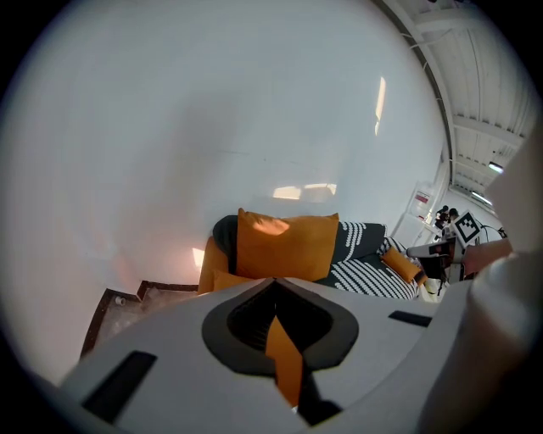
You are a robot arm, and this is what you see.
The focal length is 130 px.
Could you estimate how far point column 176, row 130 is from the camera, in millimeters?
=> 364 millimeters
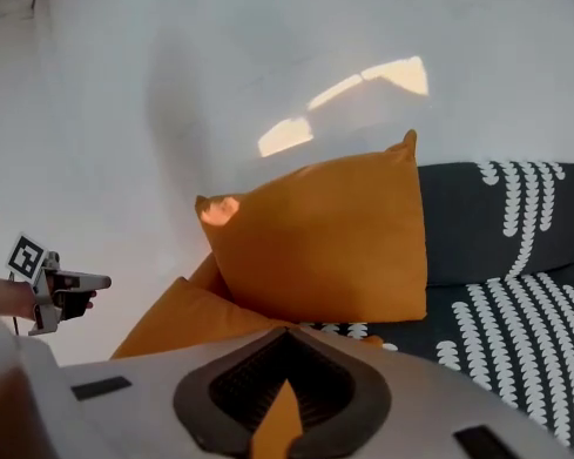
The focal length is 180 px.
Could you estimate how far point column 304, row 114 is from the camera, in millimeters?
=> 369 millimeters
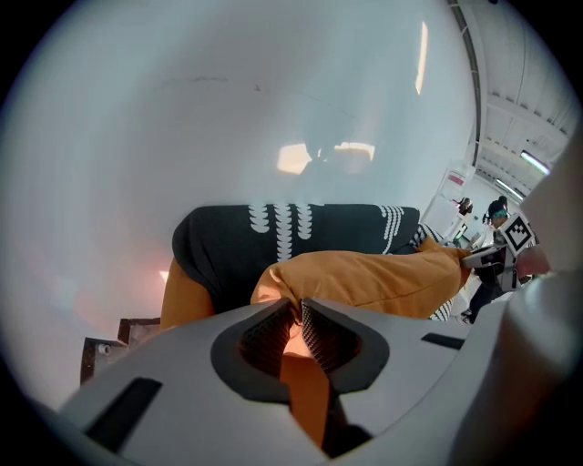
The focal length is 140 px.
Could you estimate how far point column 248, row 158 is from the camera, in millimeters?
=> 292 millimeters
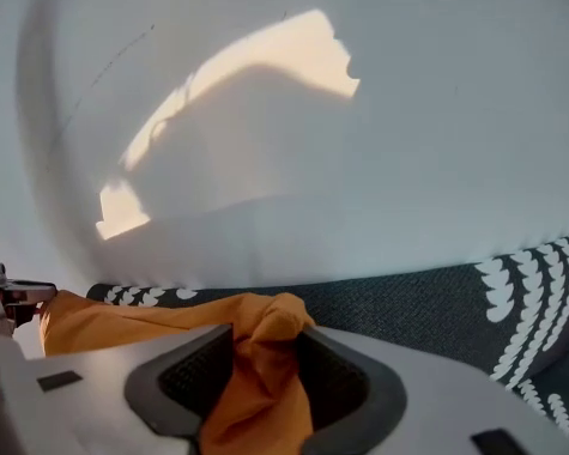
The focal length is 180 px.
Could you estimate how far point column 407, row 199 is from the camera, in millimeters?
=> 136 millimeters
